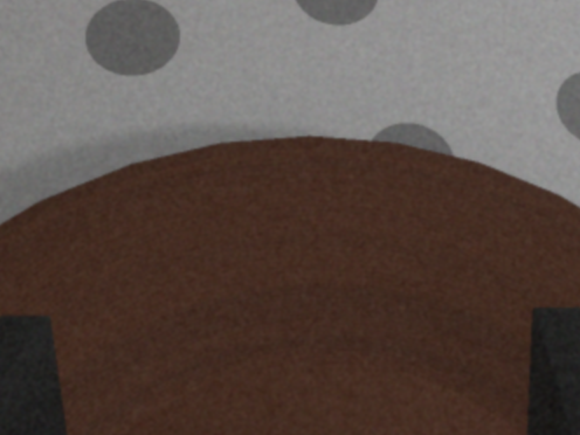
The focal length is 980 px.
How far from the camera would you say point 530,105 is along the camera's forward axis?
261mm

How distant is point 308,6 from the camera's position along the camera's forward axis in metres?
0.269

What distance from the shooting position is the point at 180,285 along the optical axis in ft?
0.740

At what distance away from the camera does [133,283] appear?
224 millimetres

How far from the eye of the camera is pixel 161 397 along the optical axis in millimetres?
223

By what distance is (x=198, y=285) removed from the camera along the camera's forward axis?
0.226 metres

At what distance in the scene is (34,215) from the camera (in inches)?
8.76

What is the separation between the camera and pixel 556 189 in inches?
9.90
